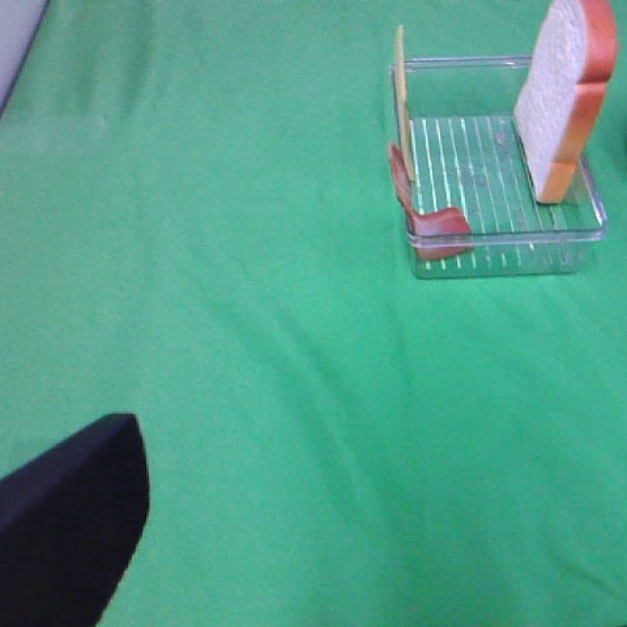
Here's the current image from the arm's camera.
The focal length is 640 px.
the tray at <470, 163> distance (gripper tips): 431 millimetres
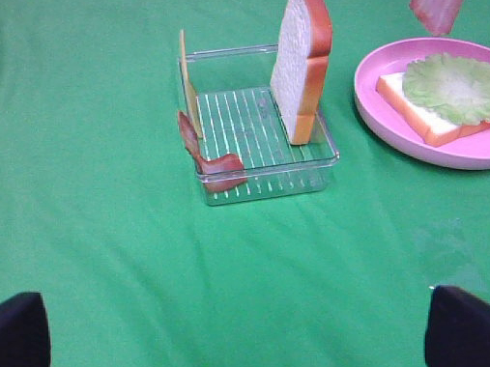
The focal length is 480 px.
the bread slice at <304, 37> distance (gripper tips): 375 millimetres
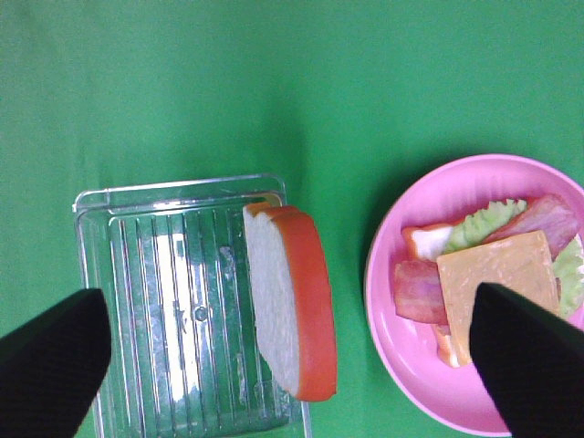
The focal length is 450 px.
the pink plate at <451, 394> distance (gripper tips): 284 millimetres
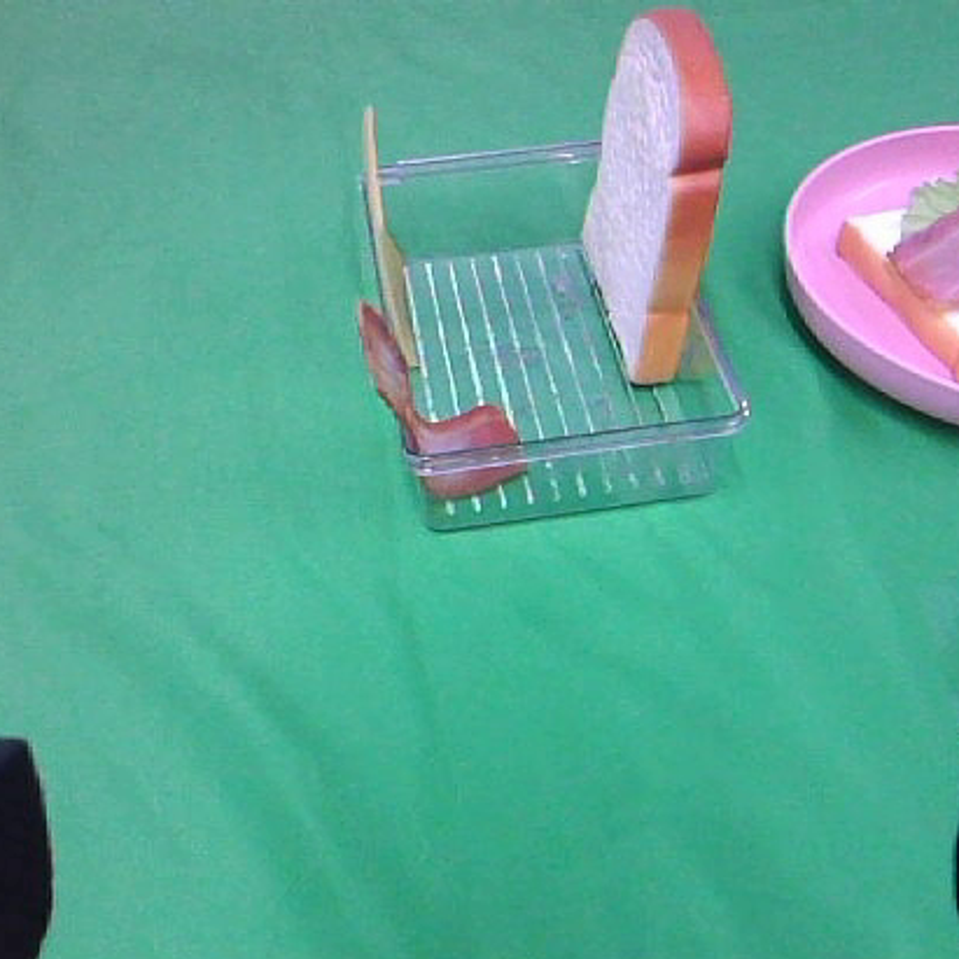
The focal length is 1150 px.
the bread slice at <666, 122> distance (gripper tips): 375 millimetres
